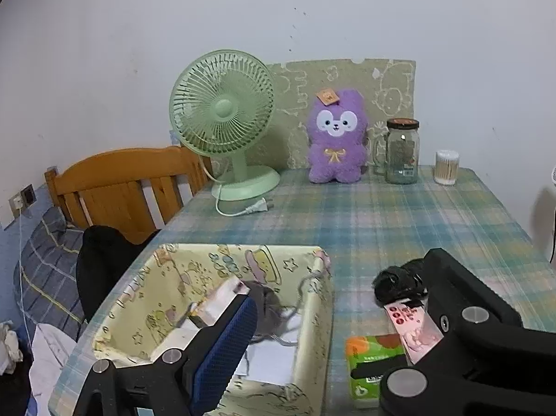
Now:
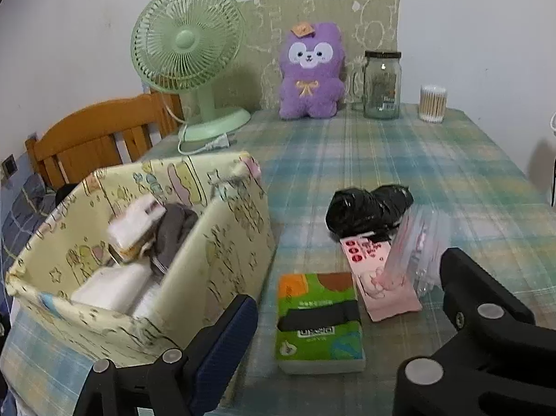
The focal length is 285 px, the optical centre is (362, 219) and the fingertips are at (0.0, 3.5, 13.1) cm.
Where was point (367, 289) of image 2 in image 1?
[410, 344]
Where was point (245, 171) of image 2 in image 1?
[322, 265]
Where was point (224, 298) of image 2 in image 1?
[319, 361]
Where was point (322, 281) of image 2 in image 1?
[379, 341]
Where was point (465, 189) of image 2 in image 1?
[478, 255]
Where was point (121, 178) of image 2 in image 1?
[195, 255]
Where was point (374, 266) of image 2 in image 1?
[413, 326]
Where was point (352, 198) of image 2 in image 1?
[396, 277]
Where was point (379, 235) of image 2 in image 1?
[413, 301]
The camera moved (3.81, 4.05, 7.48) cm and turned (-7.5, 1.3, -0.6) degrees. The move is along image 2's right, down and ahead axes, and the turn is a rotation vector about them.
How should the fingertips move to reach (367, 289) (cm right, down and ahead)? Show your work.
Match in image 1: (410, 344)
Lens distortion: too large to triangulate
Depth ≈ 21.0 cm
Right of the camera = (x − centre x) × depth ÷ focal length = (367 − 362) × 21.0 ÷ 285 = 0.4 cm
Down from the camera = (y − centre y) × depth ÷ focal length = (289 − 219) × 21.0 ÷ 285 = 5.2 cm
From the fingertips = (right, down, depth) − fingertips = (0.4, 5.2, 21.0) − (0.0, 3.5, 13.1) = (0.4, 1.7, 7.9) cm
Would closing now pinch that exact spot? no
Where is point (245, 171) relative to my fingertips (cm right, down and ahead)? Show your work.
Match in image 1: (322, 265)
Lens distortion: too large to triangulate
Depth ≈ 18.3 cm
Right of the camera ≈ -8.0 cm
Down from the camera ≈ -3.3 cm
From the fingertips = (right, down, depth) − fingertips = (-8.0, -3.3, 18.3) − (0.0, 3.5, 13.1) = (-8.0, -6.8, 5.2) cm
Would closing now pinch that exact spot? no
